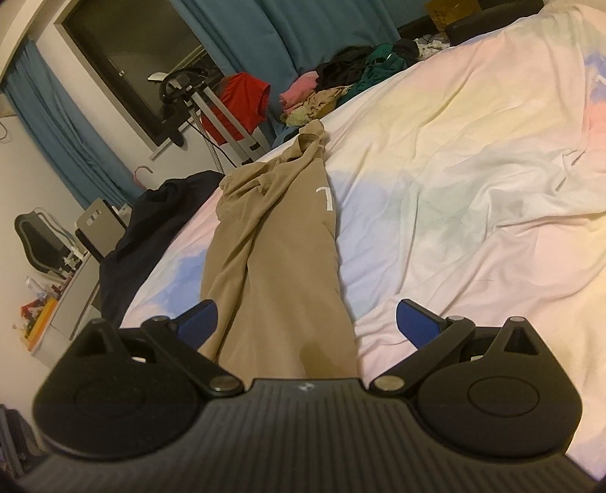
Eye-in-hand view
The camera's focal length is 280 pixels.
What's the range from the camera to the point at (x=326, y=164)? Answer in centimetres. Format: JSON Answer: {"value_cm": 46}
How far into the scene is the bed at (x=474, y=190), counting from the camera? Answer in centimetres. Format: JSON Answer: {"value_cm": 26}
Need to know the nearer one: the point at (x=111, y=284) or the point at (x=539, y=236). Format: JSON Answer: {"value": "point at (x=539, y=236)"}
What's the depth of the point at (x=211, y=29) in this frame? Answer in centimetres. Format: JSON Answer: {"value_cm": 117}
